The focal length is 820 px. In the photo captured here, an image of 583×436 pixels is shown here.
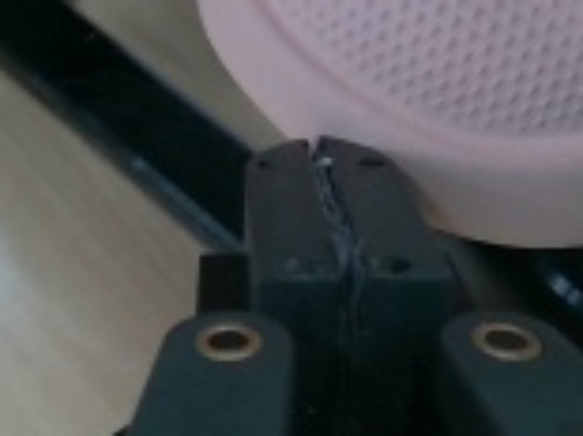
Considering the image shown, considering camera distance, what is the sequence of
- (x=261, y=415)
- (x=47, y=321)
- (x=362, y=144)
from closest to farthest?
(x=261, y=415), (x=362, y=144), (x=47, y=321)

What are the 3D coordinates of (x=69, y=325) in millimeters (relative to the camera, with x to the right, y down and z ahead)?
(-60, 29, 219)

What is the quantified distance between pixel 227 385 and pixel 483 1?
2.50 inches

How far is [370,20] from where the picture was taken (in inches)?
4.40

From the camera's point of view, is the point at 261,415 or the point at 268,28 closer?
the point at 261,415

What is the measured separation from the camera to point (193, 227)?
23.2 centimetres

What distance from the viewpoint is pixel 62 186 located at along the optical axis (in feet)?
0.786

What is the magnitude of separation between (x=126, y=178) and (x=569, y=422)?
0.195 metres

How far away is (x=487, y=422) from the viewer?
2.55 inches

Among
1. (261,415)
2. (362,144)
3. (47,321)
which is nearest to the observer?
(261,415)

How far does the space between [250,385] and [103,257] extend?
0.171 metres

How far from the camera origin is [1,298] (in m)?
0.220

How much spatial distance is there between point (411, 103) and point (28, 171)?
0.538ft

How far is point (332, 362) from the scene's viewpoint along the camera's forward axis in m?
0.081

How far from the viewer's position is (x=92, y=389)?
212 millimetres

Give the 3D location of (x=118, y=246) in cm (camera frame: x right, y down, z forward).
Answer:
(-5.0, 0.8, 23.2)

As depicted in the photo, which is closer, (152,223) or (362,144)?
(362,144)

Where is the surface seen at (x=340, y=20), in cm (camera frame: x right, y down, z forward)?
(0.7, -2.8, 11.4)

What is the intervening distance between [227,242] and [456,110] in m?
0.132

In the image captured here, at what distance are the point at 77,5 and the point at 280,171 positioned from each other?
197 millimetres

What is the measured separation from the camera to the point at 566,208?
0.325 feet

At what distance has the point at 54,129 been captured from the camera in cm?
24.8
